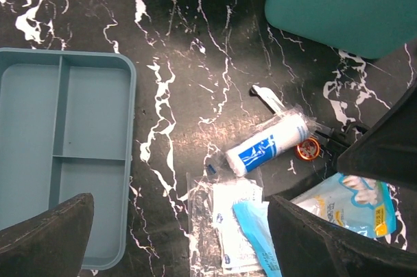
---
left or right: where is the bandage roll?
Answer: right
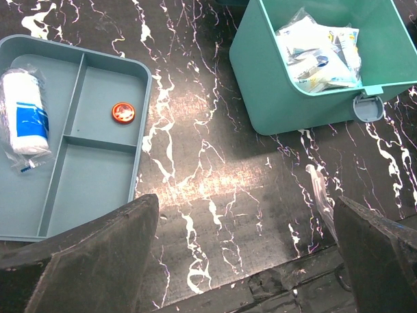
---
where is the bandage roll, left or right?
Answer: left
